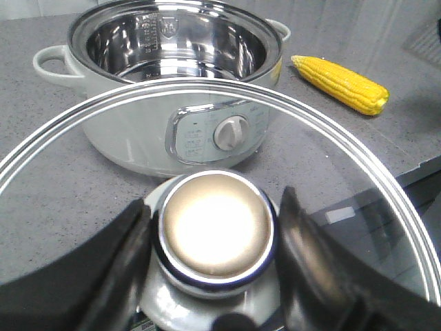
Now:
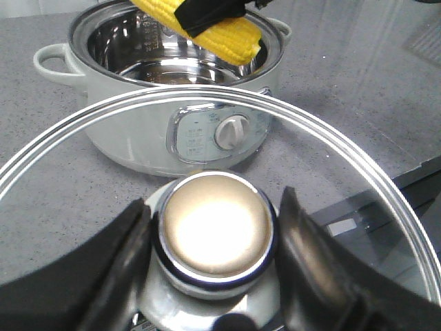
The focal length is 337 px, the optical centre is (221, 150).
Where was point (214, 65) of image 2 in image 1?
[213, 67]
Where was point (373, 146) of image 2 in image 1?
[372, 147]
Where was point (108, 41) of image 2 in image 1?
[107, 43]
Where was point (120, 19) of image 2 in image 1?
[119, 21]
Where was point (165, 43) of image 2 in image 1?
[164, 45]
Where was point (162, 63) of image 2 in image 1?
[162, 64]
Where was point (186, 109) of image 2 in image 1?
[185, 110]
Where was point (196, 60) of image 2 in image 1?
[195, 61]
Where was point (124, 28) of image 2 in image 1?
[123, 30]
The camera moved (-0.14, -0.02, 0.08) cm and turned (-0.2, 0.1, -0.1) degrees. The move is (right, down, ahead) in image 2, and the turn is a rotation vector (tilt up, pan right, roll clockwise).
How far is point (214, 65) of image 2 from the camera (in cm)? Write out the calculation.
Match in image 1: (213, 67)
Lens distortion: small
Without the rotation = (213, 67) rotated by (0.2, -0.1, 0.1) degrees = (213, 66)
Shift in x = 213 - 214 = -1 px, too small to triangulate
Depth by eye ≈ 50.5 cm
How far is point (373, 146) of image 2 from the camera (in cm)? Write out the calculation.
Match in image 1: (372, 147)
Lens distortion: small
Without the rotation = (372, 147) rotated by (0.2, -0.1, 0.1) degrees = (371, 146)
Shift in x = 371 - 373 = -2 px, too small to triangulate
Depth by eye ≈ 47.6 cm
